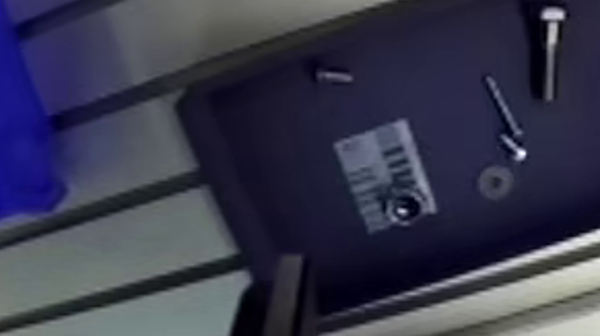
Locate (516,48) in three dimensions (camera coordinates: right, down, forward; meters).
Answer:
(0.099, -0.056, 0.353)

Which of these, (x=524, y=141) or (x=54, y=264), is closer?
(x=524, y=141)

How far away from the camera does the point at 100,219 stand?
16.08 inches

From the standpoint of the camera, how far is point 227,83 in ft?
1.14

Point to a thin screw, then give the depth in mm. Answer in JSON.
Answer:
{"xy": [500, 104], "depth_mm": 359}

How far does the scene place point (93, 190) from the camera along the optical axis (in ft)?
1.32

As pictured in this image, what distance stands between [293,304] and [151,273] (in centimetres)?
28.6

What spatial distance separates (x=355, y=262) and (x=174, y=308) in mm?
104

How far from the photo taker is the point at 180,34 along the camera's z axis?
37.0 centimetres

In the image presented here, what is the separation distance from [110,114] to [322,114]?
0.350 feet

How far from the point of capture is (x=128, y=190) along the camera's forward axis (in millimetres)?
400

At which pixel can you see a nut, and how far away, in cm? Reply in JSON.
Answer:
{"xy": [413, 205], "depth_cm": 37.9}

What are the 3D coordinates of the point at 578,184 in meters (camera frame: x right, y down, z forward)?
(0.137, 0.008, 0.373)

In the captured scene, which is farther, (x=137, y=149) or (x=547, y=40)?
(x=137, y=149)

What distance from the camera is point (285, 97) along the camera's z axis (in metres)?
0.37

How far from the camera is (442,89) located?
0.36 metres

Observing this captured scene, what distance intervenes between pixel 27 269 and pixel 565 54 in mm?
305

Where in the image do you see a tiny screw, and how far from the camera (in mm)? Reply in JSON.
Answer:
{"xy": [328, 75], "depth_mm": 357}

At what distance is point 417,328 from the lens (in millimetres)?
419

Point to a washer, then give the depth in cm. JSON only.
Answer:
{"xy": [500, 178], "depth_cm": 37.5}

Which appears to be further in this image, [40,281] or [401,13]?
[40,281]
